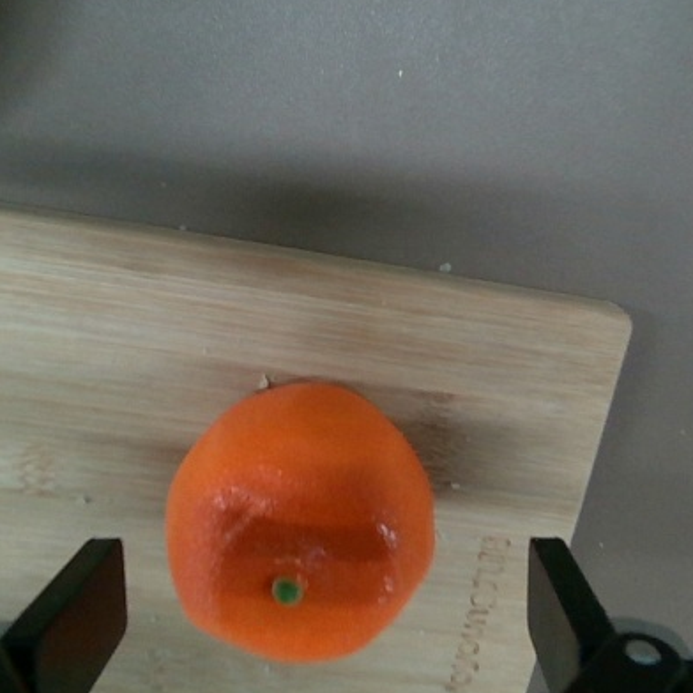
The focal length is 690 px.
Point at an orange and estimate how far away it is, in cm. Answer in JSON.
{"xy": [301, 499], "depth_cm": 16.5}
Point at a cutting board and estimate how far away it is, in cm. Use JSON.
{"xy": [50, 357], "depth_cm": 20.9}
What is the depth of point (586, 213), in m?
0.22
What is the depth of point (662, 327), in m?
0.23
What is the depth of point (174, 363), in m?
0.21
